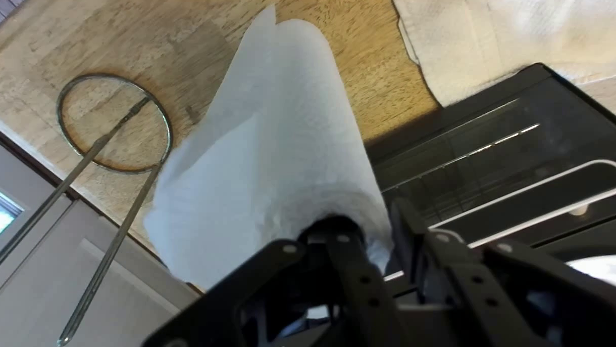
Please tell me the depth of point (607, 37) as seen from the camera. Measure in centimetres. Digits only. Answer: 38.0
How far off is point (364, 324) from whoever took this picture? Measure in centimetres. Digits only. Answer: 7.9
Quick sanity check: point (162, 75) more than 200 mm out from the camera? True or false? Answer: true
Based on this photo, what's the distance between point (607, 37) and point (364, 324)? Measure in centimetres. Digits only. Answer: 45.2
